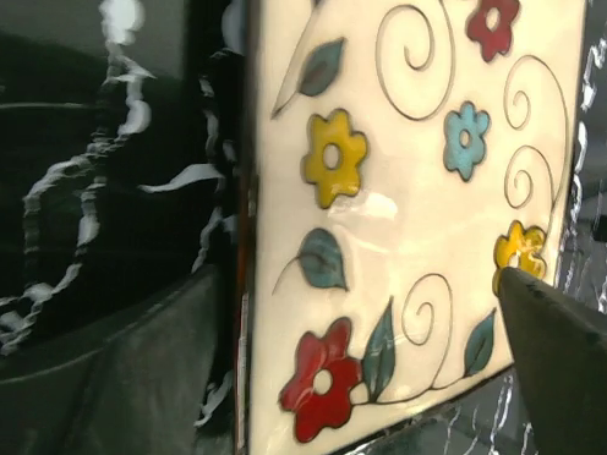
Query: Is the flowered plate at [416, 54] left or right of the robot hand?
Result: Right
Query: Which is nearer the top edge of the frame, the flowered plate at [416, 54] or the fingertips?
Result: The flowered plate at [416, 54]
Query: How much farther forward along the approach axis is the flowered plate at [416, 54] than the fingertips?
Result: 3.5 in
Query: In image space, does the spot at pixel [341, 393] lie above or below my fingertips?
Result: Below
